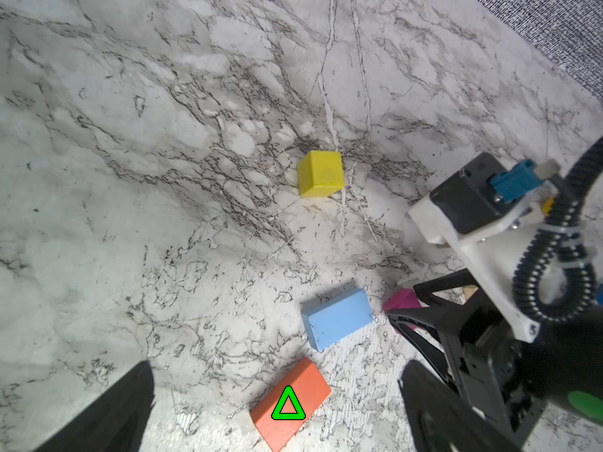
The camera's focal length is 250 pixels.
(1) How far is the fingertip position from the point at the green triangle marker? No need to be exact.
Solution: Distance is 12 centimetres.
